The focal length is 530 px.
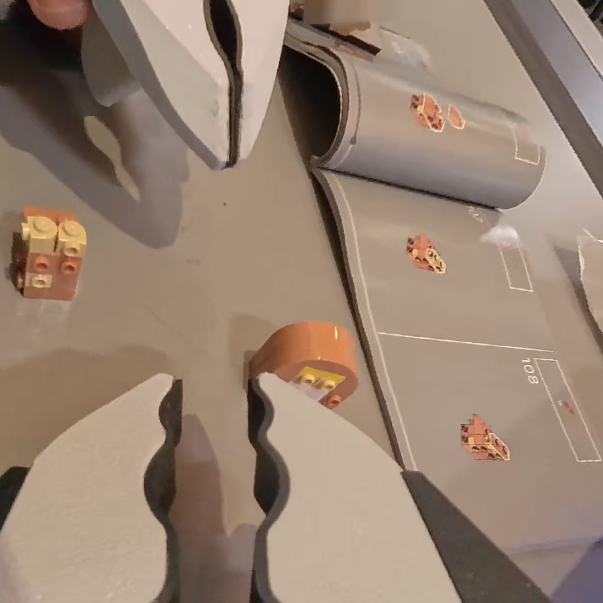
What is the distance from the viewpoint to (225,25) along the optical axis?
0.17 meters

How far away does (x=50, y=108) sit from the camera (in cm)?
22.3

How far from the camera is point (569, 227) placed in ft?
1.30

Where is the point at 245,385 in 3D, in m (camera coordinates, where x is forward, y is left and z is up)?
(0.190, 0.022, -0.033)

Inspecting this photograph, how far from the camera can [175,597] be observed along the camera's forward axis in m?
0.07

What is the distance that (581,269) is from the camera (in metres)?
0.35

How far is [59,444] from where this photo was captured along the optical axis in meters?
0.09

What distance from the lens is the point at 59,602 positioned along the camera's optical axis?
5.9 centimetres

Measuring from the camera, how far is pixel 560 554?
0.720 feet

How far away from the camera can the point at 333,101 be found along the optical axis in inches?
13.28
